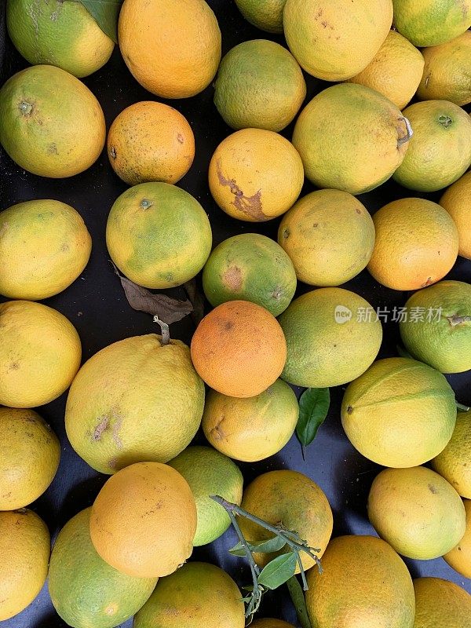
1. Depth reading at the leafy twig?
About 46.4 cm
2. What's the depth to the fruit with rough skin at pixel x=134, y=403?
About 45.1 cm
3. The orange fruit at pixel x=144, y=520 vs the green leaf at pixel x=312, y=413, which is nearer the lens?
The orange fruit
